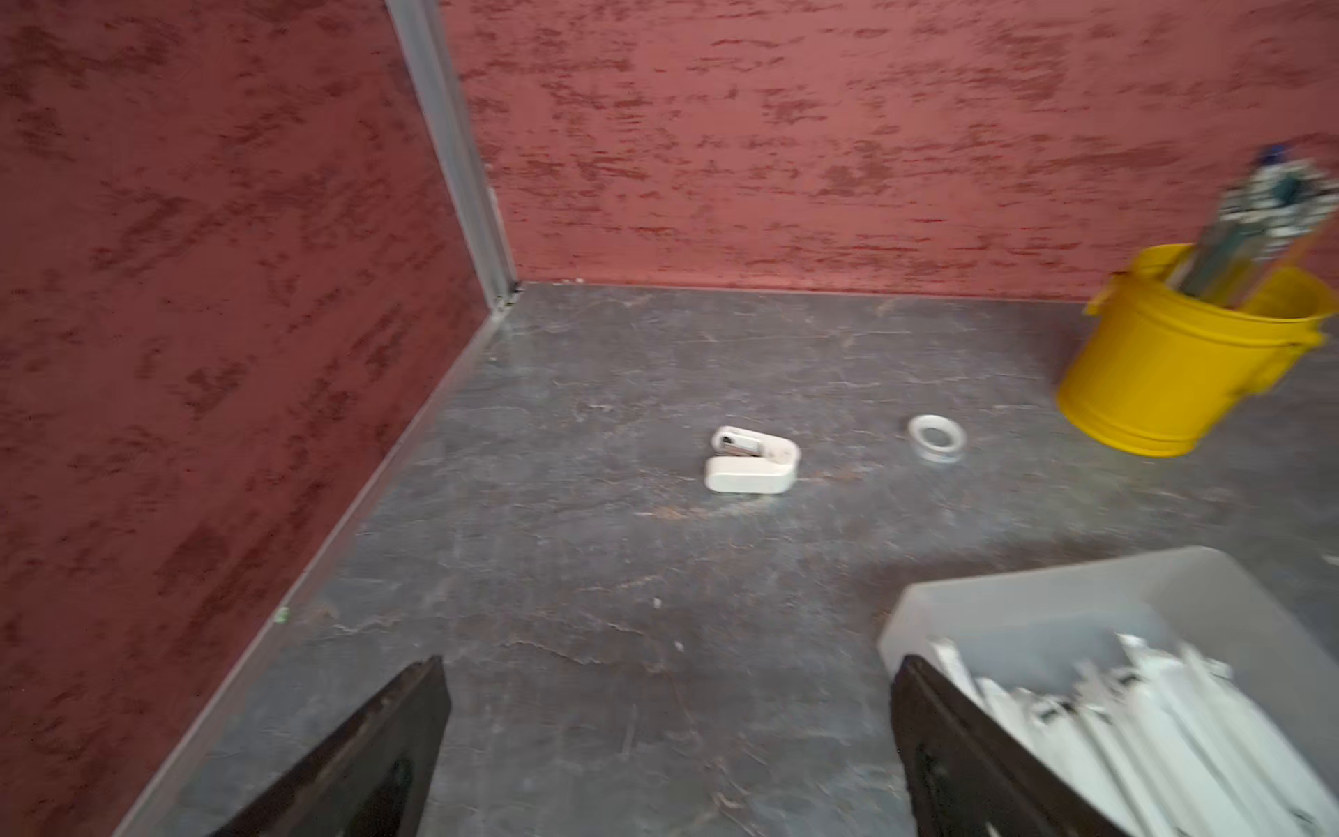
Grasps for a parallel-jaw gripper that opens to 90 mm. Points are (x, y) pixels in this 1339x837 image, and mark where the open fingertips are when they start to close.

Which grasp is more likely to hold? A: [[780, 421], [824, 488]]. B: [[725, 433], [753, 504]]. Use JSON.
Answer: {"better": "B", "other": "slips"}

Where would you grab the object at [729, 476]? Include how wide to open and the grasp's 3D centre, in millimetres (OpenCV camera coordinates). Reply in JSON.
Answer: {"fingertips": [[706, 453], [803, 467]], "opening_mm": 77, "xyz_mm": [71, 34, 373]}

